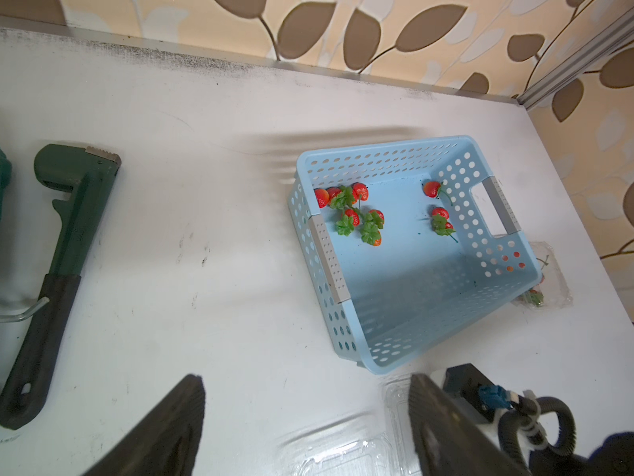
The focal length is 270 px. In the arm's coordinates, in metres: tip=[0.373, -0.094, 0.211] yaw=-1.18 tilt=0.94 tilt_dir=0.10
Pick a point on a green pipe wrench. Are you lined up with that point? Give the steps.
Green pipe wrench: at (77, 171)
Where the gripper would land, going straight down: (235, 370)
Offset right in the image: about -0.167 m
Offset up in the image: about 0.163 m
Image right, in the arm's axes = (cos(yaw), sin(yaw)) = (cos(-1.18), sin(-1.18)) = (0.381, -0.925)
Image up, in the arm's axes = (-sin(yaw), cos(yaw)) = (0.925, 0.381)
Move = offset right * image right + offset up * image up = -0.167 * (0.381, -0.925) + 0.163 * (0.925, 0.381) = (0.087, 0.217) m
Target = tip + move = (0.373, -0.094) + (0.087, 0.217) = (0.460, 0.123) m
Length of the move = sqrt(0.087^2 + 0.217^2) = 0.234 m
Lined up (within 0.02 m)? 0.234 >= 0.02, so no
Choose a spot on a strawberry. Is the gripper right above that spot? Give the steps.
Strawberry: at (359, 189)
Where the gripper would land, going straight down: (235, 370)
Offset right in the image: about 0.145 m
Offset up in the image: about 0.212 m
Image right, in the arm's axes = (cos(yaw), sin(yaw)) = (cos(-1.18), sin(-1.18)) = (0.381, -0.925)
Image up, in the arm's axes = (-sin(yaw), cos(yaw)) = (0.925, 0.381)
Move = offset right * image right + offset up * image up = 0.145 * (0.381, -0.925) + 0.212 * (0.925, 0.381) = (0.251, -0.053) m
Target = tip + move = (0.373, -0.094) + (0.251, -0.053) = (0.624, -0.147) m
Length of the move = sqrt(0.251^2 + (-0.053)^2) = 0.257 m
Lined up (within 0.02 m)? 0.257 >= 0.02, so no
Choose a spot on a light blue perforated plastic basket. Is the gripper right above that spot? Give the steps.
Light blue perforated plastic basket: at (401, 293)
Where the gripper would land, going straight down: (235, 370)
Offset right in the image: about 0.209 m
Offset up in the image: about 0.085 m
Image right, in the arm's axes = (cos(yaw), sin(yaw)) = (cos(-1.18), sin(-1.18)) = (0.381, -0.925)
Image up, in the arm's axes = (-sin(yaw), cos(yaw)) = (0.925, 0.381)
Move = offset right * image right + offset up * image up = 0.209 * (0.381, -0.925) + 0.085 * (0.925, 0.381) = (0.158, -0.161) m
Target = tip + move = (0.373, -0.094) + (0.158, -0.161) = (0.531, -0.255) m
Length of the move = sqrt(0.158^2 + (-0.161)^2) = 0.226 m
Lined up (within 0.02 m)? 0.226 >= 0.02, so no
